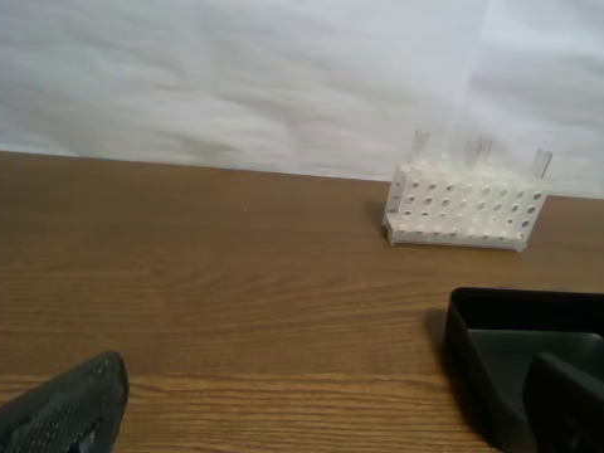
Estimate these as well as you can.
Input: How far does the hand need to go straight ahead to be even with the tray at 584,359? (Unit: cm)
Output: 20.7 cm
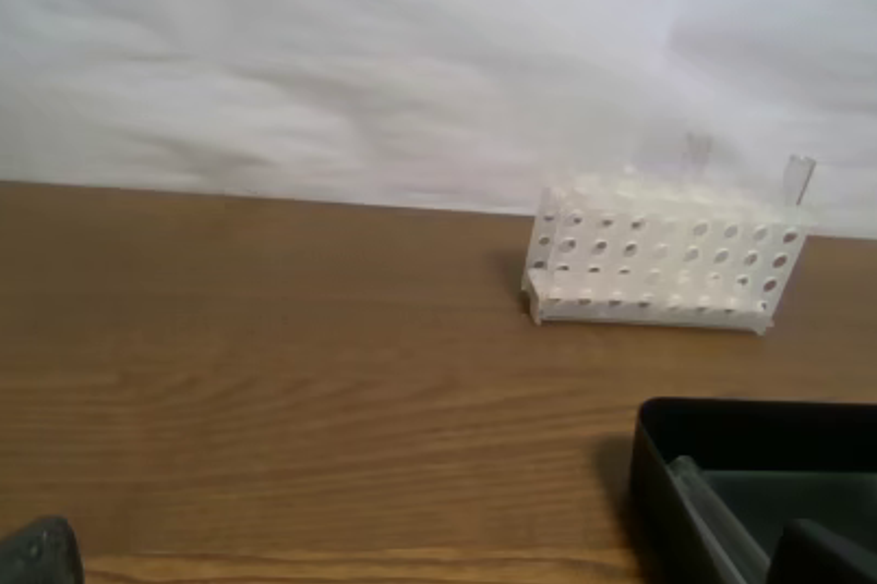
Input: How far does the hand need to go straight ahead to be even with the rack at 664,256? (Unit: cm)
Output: 38.2 cm
